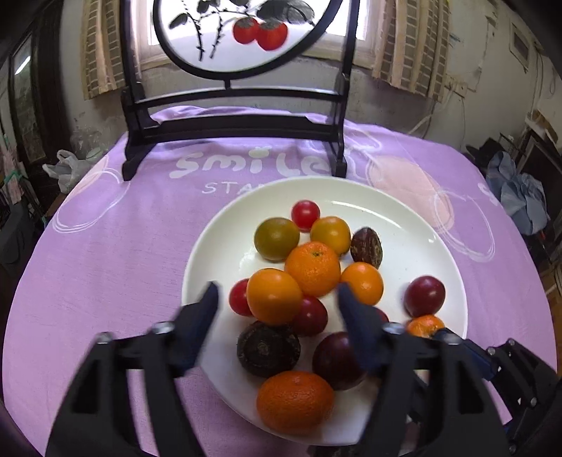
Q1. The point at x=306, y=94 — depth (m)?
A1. Roughly 0.265m.

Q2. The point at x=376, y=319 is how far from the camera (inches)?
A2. Approximately 3.2in.

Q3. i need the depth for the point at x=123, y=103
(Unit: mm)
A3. Somewhere near 235mm.

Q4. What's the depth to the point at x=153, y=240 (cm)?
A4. 20.4cm or so.

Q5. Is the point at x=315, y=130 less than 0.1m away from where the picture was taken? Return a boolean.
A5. False

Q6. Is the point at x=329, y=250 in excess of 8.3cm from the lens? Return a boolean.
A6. True

